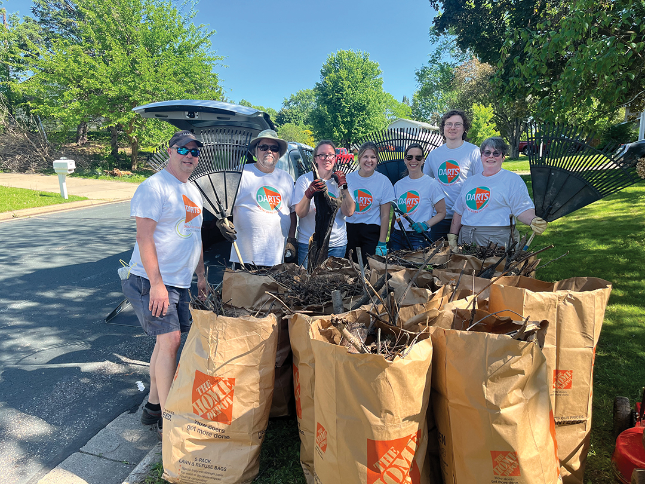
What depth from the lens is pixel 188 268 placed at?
229 cm

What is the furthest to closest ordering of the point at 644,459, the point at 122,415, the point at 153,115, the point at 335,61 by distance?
the point at 335,61, the point at 153,115, the point at 122,415, the point at 644,459

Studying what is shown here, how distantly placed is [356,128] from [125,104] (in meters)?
25.5

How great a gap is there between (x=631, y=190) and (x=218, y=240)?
10357mm

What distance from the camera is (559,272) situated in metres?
4.99

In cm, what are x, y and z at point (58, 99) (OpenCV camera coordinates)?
(-1078, -581, 1608)

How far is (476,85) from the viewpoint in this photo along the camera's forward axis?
94.9 ft

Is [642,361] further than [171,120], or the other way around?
[171,120]

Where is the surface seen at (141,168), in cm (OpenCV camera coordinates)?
(-882, -359, 1917)

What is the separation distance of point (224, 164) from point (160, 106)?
1427 millimetres

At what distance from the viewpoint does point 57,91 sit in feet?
52.9

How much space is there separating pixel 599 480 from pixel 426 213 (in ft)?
6.99

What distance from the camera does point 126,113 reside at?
16125mm

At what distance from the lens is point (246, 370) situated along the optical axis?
1.77 m

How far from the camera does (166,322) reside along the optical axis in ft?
7.22

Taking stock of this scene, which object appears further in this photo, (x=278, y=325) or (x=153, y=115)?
(x=153, y=115)

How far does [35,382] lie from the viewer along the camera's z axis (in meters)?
2.86

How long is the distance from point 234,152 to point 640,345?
3.58m

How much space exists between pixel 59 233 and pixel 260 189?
20.7ft

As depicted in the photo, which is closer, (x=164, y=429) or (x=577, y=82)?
(x=164, y=429)

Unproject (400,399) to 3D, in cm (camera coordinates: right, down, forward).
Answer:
(28, 57, 142)

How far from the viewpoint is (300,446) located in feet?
7.11

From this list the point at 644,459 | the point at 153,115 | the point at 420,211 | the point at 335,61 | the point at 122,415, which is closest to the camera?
the point at 644,459
